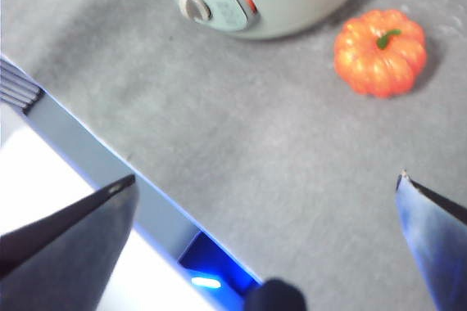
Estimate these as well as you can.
<question>Lining up with the pumpkin — what's the left/right and up/down move for the gripper (inches)?</question>
<answer>Needs 4.0 in right and 0.1 in up to point at the pumpkin.</answer>
<question>How far away along the pointing direction is the pumpkin from the gripper fingertips (inches)?</question>
<answer>The pumpkin is 8.2 in ahead.</answer>
